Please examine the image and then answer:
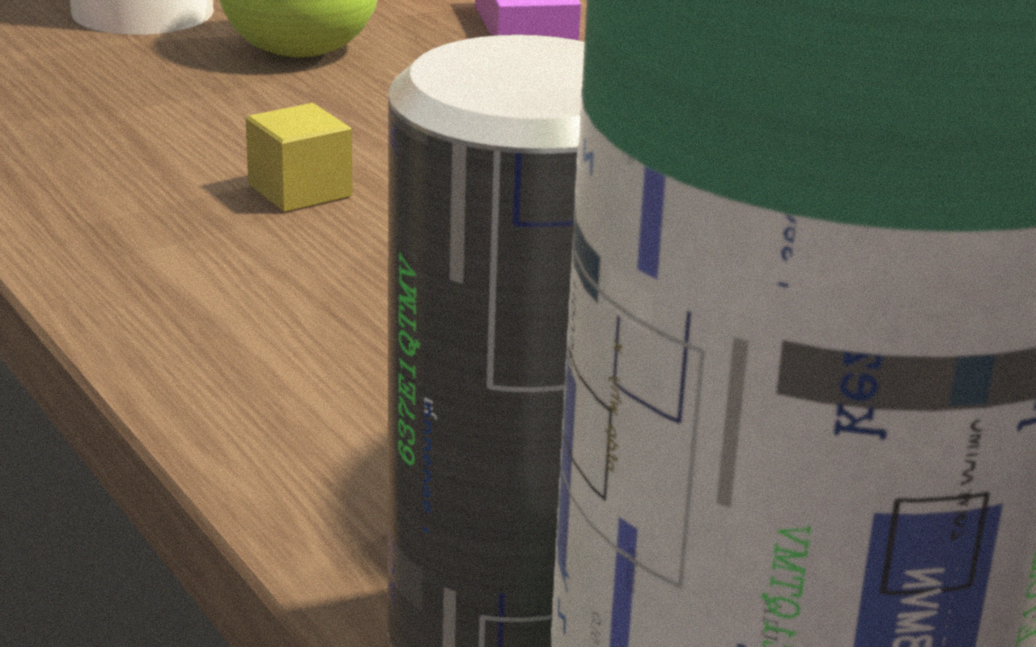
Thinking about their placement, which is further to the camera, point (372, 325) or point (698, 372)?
point (372, 325)

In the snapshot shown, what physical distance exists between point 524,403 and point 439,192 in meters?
0.045

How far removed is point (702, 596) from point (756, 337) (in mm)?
45

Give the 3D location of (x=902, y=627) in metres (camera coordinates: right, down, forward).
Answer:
(0.056, 0.044, 0.262)

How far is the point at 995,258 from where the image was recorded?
23.5cm

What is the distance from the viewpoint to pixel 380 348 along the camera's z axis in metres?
0.520

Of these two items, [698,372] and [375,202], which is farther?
[375,202]

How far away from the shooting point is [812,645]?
0.265 meters

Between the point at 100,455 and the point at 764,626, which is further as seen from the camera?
the point at 100,455

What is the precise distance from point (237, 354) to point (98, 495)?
119.2 cm

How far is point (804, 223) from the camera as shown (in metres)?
0.235

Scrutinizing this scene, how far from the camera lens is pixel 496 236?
1.071 feet

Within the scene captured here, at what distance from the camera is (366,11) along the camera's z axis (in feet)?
2.363

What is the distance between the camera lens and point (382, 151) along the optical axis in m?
0.650

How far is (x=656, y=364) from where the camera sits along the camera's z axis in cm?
25.8

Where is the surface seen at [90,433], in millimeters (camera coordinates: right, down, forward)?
(-119, 31, 501)

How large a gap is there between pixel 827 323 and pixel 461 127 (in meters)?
0.102

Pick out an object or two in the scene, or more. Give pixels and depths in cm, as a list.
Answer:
- cube [299,157]: 59.4 cm
- can [478,336]: 33.7 cm
